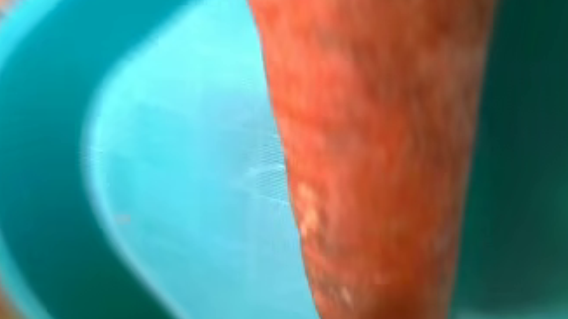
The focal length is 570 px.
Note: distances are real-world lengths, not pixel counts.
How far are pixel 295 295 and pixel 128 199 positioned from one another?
1.54 inches

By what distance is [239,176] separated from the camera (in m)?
0.109

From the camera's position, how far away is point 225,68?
0.328ft

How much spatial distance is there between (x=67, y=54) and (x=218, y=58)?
25 millimetres

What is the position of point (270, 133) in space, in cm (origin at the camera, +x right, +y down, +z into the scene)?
(-0.2, -0.5, 10.2)

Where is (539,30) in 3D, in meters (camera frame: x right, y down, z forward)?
(0.038, -0.019, 0.078)

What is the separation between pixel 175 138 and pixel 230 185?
0.013m

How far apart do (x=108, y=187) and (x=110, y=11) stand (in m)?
0.041

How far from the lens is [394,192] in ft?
0.199

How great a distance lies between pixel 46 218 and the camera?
122mm

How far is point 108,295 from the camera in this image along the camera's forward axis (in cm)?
12.8

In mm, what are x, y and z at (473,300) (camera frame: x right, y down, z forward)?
(35, 27, 103)

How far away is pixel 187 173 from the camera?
0.373 ft

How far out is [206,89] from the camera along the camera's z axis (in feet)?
0.339

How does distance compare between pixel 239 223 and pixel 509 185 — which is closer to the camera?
pixel 509 185

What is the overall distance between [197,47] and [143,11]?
0.033 ft

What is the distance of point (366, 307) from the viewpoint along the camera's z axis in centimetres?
7.1

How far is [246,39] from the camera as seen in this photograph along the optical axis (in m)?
0.096

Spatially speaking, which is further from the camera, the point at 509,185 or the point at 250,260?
the point at 250,260

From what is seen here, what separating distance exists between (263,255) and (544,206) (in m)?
0.055
